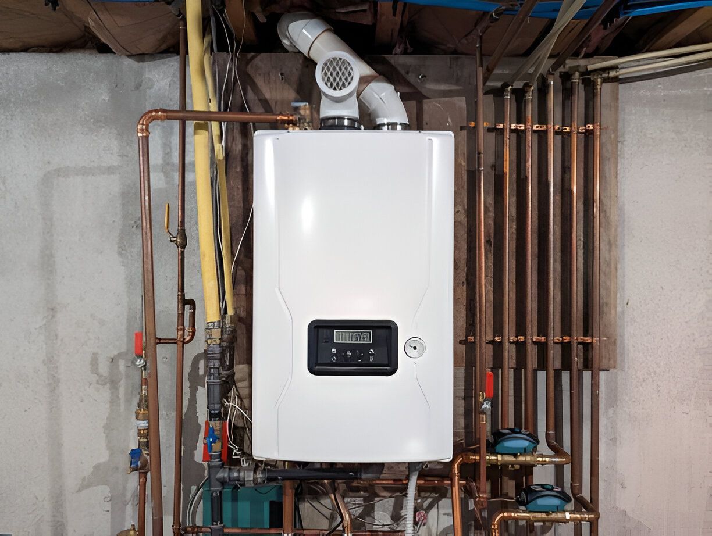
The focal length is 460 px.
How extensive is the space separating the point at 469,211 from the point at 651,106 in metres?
0.64

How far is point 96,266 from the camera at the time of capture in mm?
1415

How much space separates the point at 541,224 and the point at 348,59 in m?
0.75

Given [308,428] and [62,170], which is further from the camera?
[62,170]

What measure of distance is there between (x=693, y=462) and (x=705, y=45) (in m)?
1.22

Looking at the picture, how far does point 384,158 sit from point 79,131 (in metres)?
1.00

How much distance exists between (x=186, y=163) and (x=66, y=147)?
14.7 inches

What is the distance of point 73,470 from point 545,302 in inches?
59.7

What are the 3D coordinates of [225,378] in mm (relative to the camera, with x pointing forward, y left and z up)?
(1180, 332, -280)

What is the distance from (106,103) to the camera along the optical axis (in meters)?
1.41

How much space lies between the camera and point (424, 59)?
1393 mm

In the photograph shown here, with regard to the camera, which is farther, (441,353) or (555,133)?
(555,133)

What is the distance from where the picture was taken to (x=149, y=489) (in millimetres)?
1404

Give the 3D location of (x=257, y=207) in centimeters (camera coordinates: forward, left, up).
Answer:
(104, 22, 14)

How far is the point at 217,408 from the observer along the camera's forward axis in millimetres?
1141

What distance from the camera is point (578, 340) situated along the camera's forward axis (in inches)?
53.8

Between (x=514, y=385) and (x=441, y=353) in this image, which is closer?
(x=441, y=353)

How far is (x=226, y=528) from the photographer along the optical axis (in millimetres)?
1283

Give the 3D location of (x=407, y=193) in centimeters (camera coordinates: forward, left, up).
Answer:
(102, -11, 16)

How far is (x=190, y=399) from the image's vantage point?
1406 mm

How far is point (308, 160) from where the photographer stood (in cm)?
102
